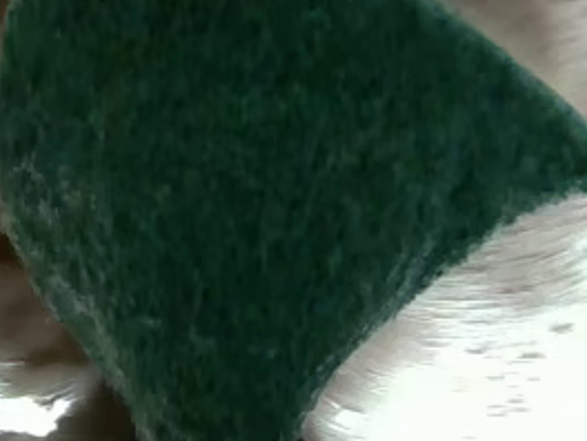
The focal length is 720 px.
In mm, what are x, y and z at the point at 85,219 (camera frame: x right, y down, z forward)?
(-22, 0, 74)

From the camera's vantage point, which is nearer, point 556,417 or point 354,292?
point 354,292

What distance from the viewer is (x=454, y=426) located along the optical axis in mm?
112

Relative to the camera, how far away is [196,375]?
0.242 feet

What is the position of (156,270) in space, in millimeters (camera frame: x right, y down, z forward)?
(-14, 5, 73)

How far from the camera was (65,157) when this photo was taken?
0.07 meters

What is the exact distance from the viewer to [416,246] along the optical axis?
0.257 feet

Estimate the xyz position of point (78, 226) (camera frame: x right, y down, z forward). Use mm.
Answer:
(-23, 1, 75)

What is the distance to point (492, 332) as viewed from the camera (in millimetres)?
108

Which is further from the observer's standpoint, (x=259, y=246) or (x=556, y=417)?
(x=556, y=417)

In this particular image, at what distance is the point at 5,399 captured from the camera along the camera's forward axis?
0.09 m

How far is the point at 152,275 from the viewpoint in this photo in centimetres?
7.3

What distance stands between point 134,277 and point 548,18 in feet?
0.20

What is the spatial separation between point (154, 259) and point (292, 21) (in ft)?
0.09

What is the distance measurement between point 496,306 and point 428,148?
39 millimetres

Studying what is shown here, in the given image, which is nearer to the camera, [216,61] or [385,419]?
[216,61]

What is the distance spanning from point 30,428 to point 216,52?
58mm

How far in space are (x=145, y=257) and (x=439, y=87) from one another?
0.115 ft

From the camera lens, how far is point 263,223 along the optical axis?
73mm

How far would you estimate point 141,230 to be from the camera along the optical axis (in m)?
0.07
